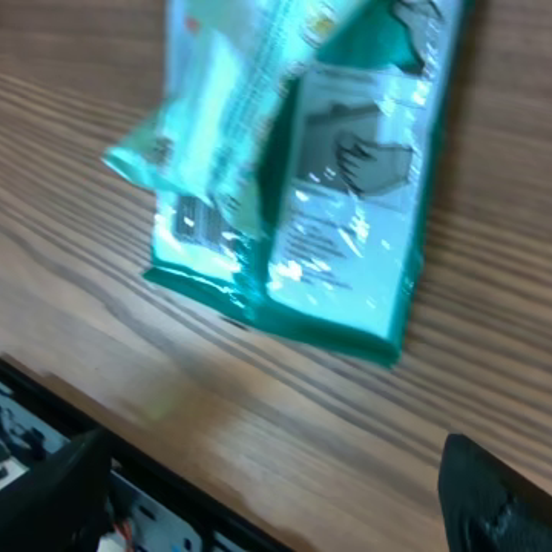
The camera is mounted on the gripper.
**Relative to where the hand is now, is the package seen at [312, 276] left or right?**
Right, as far as I can tell.

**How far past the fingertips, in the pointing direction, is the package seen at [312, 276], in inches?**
Looks like 5.1 in.

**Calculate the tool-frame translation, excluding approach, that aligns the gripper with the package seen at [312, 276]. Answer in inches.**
It's 0.6 in to the right and 0.9 in down in the gripper's frame.

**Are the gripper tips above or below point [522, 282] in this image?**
In the image, the gripper tips are below point [522, 282].

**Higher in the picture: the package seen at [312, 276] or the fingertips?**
In the picture, the package seen at [312, 276] appears higher than the fingertips.

